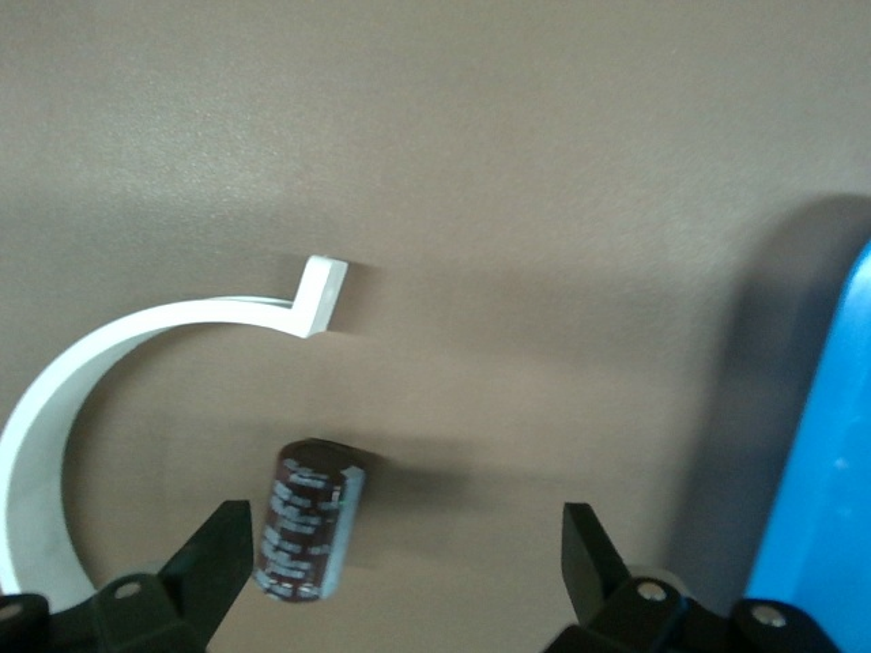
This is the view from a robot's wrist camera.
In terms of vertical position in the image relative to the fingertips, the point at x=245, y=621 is further down.
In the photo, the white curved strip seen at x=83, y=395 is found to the left of the gripper.
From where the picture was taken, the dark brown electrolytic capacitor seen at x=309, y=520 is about 167mm away.
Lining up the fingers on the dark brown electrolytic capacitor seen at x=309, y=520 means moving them 31mm to the left and 2mm up.
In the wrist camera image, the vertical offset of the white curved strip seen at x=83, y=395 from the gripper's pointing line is 38mm up.
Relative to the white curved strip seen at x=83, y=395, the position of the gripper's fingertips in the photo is lower.
